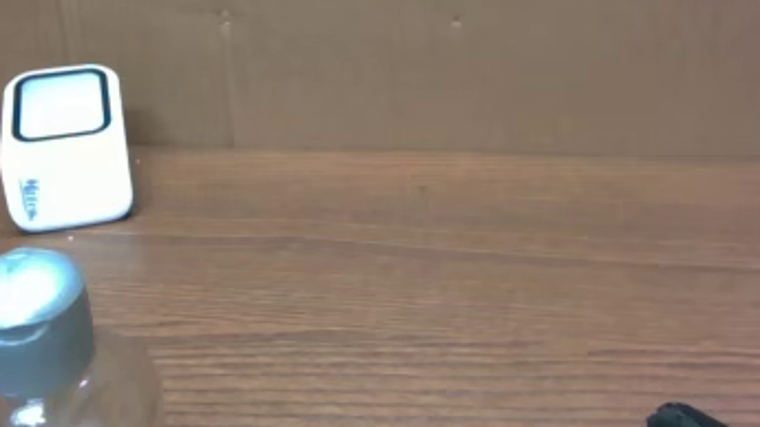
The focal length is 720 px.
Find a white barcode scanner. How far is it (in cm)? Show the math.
Position in the image: (67, 178)
Edges: (1, 156), (123, 139)
Apparent size = sqrt((123 - 1)^2 + (156 - 139)^2) = 123 px
Real size ≈ 8.6 cm
Depth = focal length * real size / apparent size = 720 * 8.6 / 123 = 50.3 cm
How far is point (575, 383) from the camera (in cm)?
36.0
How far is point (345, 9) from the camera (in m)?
0.59
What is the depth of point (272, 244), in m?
0.50
